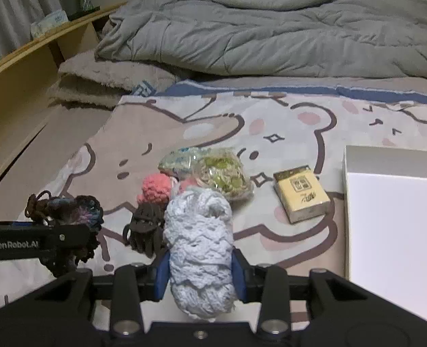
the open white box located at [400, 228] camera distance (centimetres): 24.9
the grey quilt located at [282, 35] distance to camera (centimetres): 65.7
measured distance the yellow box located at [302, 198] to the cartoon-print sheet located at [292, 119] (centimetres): 22.0
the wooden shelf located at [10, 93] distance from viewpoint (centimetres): 75.7
